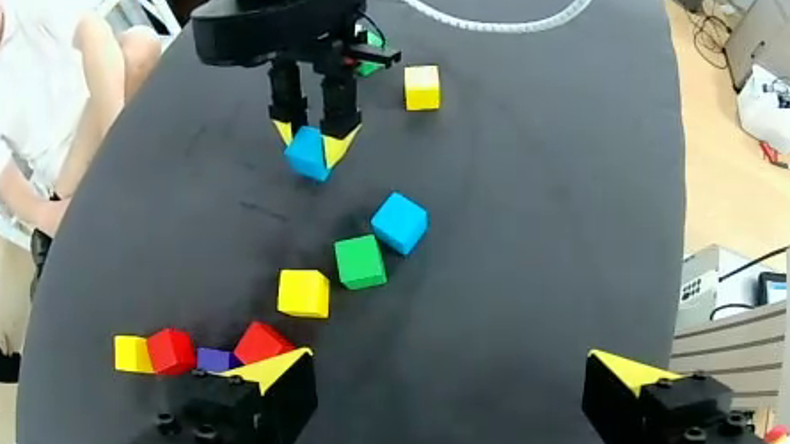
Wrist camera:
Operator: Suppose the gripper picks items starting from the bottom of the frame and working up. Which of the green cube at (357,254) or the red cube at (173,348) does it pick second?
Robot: The green cube
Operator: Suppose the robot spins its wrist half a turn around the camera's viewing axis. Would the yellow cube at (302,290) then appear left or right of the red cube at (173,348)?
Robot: Left
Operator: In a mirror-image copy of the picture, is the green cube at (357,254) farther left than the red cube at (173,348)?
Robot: Yes
